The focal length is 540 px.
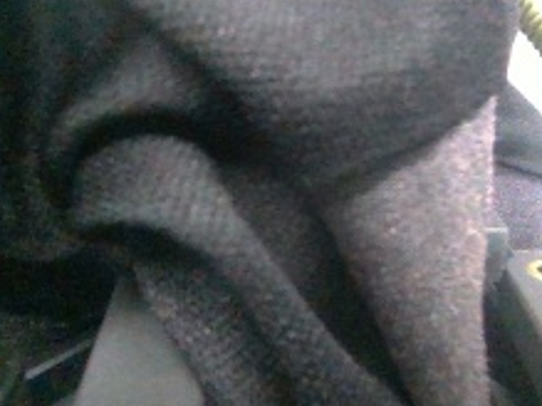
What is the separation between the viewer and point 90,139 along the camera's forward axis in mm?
68

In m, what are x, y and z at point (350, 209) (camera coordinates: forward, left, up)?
(0.066, -0.010, -0.001)

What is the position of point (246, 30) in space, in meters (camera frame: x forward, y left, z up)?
(0.064, 0.003, 0.021)

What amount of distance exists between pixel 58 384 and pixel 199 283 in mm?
24

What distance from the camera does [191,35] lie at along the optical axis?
0.064 m

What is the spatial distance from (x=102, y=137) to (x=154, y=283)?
1.9 cm

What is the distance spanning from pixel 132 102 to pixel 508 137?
89 millimetres

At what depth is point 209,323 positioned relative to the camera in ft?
0.213

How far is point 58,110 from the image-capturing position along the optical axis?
0.070m

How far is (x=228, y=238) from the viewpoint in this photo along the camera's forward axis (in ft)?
0.211

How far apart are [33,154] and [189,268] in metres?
0.027

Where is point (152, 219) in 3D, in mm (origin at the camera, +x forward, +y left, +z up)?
(64, 14, -2)

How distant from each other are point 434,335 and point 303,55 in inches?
1.47

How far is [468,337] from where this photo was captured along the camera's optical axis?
0.219ft

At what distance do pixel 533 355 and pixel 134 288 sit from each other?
0.175 feet

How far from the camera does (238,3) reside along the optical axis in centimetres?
6.6

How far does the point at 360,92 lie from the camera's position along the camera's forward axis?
0.208 ft

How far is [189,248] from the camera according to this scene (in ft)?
0.211
